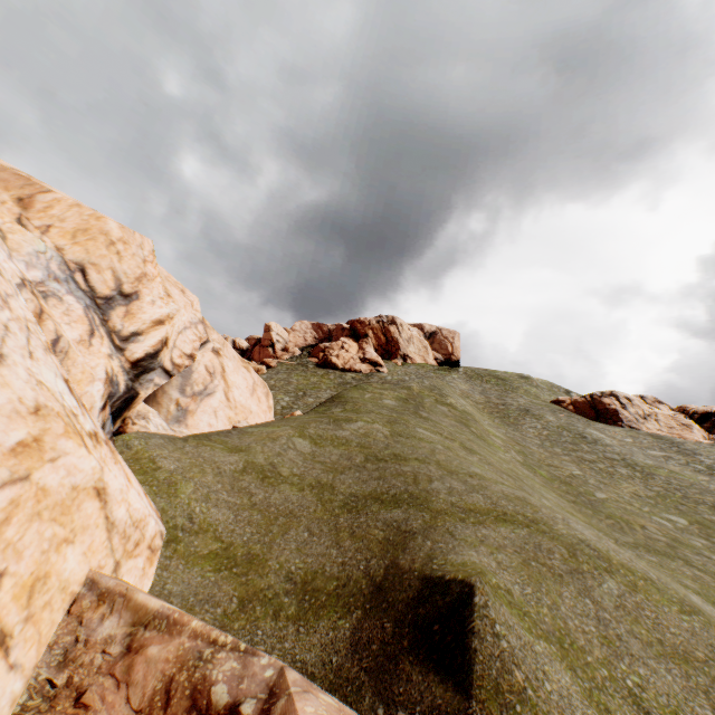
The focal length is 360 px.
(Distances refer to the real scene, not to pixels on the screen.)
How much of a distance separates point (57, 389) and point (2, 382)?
1.54m

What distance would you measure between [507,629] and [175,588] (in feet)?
19.7

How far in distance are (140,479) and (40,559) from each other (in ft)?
16.5

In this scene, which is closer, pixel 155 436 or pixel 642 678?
pixel 642 678

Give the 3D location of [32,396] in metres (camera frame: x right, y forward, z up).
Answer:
(-4.69, 5.17, -0.56)

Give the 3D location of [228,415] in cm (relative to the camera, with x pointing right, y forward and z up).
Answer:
(-659, 1825, -294)

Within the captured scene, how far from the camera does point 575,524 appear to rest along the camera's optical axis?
31.4ft

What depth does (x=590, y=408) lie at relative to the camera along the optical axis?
166 feet

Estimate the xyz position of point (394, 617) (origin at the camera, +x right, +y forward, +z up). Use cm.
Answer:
(63, 598, -435)

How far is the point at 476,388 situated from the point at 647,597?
54.1 meters

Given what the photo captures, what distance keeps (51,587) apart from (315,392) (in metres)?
43.8

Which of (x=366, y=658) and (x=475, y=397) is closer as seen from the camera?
(x=366, y=658)

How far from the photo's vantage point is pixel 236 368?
806 inches

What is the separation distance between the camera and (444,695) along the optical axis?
15.0 ft

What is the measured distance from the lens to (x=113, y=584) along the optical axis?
5.28 metres

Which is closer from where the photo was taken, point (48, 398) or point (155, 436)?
point (48, 398)

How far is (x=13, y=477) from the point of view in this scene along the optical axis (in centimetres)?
434

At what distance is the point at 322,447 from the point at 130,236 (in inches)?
398

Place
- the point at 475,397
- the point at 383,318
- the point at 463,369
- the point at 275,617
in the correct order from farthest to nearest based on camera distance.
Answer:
the point at 383,318, the point at 463,369, the point at 475,397, the point at 275,617

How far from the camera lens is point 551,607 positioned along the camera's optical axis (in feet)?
20.8

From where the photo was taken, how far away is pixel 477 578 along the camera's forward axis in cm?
571

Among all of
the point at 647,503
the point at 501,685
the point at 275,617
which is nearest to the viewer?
the point at 501,685

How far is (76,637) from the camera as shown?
4.65 meters
